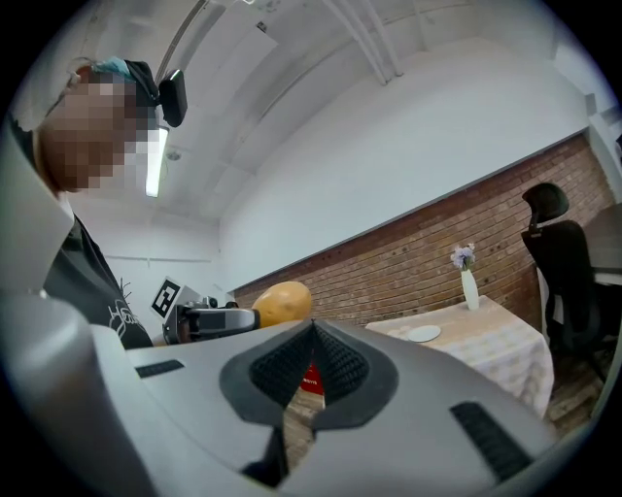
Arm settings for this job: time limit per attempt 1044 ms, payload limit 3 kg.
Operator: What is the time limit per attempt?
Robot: 1044 ms
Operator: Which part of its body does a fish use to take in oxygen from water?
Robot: A fish uses its gills to take in oxygen from water.
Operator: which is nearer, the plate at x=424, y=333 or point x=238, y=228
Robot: the plate at x=424, y=333
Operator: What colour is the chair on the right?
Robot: The chair on the right is black.
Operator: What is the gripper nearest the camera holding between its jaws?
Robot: Nothing.
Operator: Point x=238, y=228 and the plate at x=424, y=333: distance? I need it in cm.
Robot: 281.3 centimetres
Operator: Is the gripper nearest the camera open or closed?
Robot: It looks partly open, with the tips close together.
